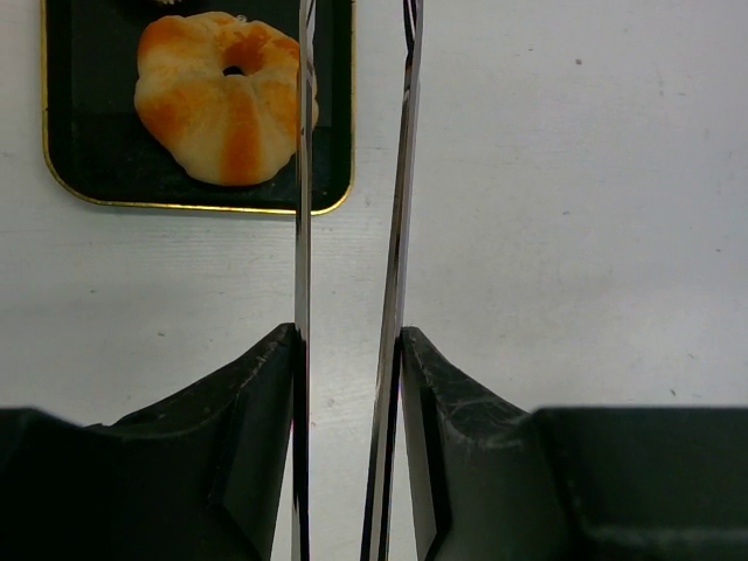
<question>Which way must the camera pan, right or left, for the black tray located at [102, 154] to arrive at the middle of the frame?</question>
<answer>Left.</answer>
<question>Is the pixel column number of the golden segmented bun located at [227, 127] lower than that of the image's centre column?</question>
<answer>Yes.</answer>
